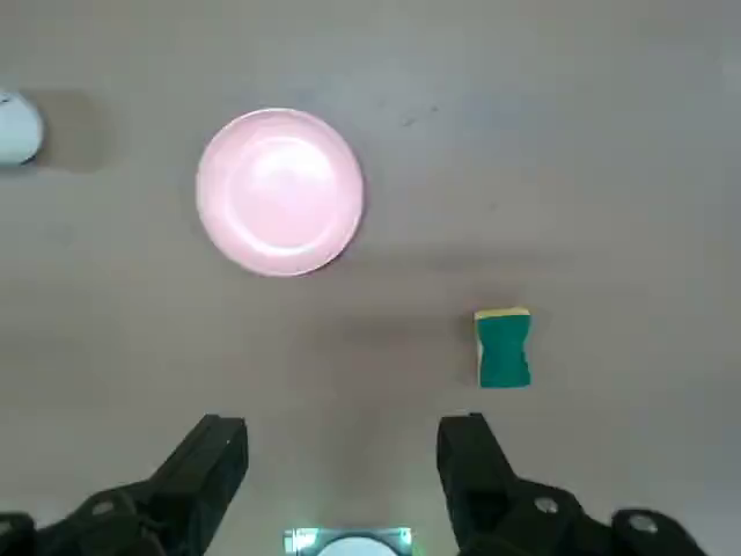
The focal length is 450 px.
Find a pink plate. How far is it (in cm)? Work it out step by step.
Position in the image: (280, 191)
Opposite edges: (196, 192), (364, 192)
Size in pixels = 364 - 196 = 168 px
Actual size ≈ 20.4 cm
Depth = focal length × actual size / size in pixels = 450 × 20.4 / 168 = 54.6 cm
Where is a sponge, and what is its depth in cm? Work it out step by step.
Position in the image: (504, 345)
Opposite edges: (502, 308), (502, 388)
Size in pixels = 388 - 308 = 80 px
Actual size ≈ 10.5 cm
Depth = focal length × actual size / size in pixels = 450 × 10.5 / 80 = 59.1 cm
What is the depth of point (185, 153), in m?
0.552
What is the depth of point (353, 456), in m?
0.654
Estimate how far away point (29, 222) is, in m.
0.576
